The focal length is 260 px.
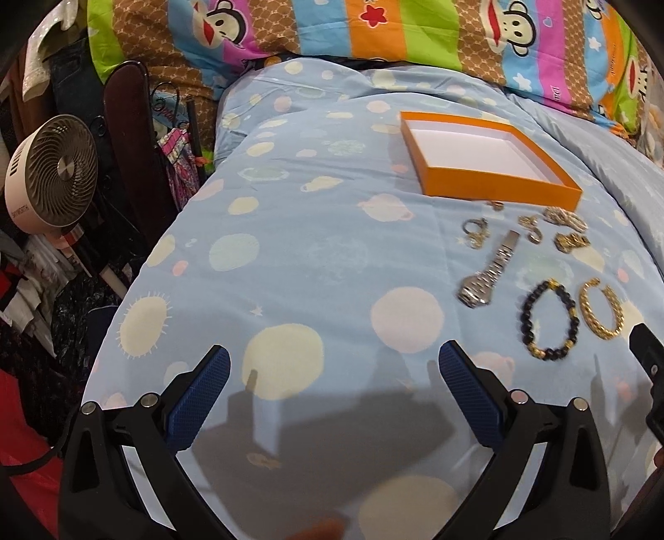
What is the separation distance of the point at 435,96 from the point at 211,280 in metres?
0.553

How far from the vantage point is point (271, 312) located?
0.170 metres

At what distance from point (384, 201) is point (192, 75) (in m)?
0.620

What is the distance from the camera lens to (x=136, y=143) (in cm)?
41.1

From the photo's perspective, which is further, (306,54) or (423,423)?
(306,54)

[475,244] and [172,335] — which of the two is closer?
[172,335]

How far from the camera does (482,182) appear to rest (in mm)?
202

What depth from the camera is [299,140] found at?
1.168 ft

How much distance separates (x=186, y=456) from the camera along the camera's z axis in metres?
0.106

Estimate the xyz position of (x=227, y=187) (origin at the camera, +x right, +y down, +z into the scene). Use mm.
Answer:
(-131, -103, 290)

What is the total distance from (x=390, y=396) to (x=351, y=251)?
0.111 m

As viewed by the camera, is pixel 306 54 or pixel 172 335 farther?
pixel 306 54

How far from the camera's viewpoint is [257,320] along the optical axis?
166 millimetres

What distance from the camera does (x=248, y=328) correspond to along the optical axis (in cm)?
16.3

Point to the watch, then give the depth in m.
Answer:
(482, 286), 0.157 m

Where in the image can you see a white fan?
(49, 174)

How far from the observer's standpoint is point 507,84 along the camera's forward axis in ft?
1.421

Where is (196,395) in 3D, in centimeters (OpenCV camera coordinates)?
(-4.9, 4.6, 7.5)

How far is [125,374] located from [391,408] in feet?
0.657
